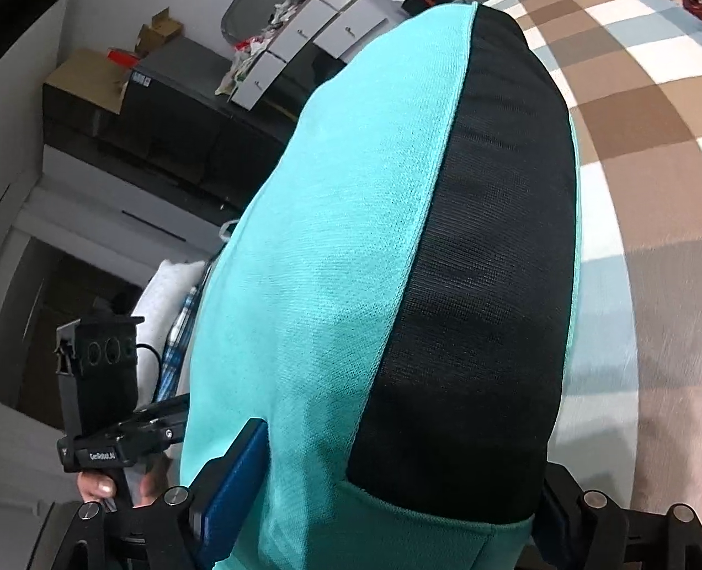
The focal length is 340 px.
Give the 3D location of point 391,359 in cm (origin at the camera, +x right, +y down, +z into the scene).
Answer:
(1.0, 1.8, 8.0)

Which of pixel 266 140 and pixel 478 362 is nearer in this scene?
pixel 478 362

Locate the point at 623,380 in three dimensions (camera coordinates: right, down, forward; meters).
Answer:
(0.103, 0.032, 0.095)

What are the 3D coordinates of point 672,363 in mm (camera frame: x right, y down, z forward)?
(118, 24, 82)

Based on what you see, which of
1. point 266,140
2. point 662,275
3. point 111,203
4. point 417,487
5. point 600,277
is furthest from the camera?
point 111,203

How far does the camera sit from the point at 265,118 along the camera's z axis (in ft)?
6.046

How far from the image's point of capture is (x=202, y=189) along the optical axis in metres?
2.434

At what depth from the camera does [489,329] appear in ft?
0.264

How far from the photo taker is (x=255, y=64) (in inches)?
57.02

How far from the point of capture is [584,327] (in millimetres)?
117

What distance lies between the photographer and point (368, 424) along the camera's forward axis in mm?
77

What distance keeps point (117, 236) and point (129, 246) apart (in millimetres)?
163

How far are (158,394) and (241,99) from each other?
5.643 feet

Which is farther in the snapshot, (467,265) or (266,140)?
(266,140)

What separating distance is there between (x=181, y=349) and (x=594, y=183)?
0.578 m

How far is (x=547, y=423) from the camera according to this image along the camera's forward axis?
73 millimetres

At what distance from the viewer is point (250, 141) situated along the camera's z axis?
192.3cm

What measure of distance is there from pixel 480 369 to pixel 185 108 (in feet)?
7.264

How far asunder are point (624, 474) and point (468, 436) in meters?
0.076

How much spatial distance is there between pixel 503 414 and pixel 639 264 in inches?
3.97

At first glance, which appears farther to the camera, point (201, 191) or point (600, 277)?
point (201, 191)

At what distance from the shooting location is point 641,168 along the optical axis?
0.393ft

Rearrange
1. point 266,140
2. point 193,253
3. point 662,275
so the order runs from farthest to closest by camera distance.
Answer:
point 193,253 → point 266,140 → point 662,275
